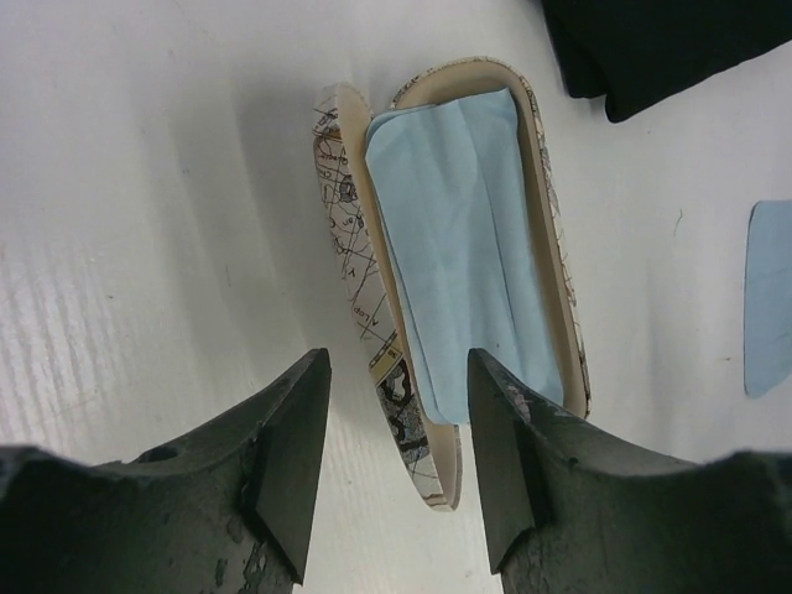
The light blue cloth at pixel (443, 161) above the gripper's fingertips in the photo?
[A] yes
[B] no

[A]

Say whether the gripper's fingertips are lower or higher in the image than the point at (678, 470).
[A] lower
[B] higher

[B]

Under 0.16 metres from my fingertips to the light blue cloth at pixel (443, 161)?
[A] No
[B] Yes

[B]

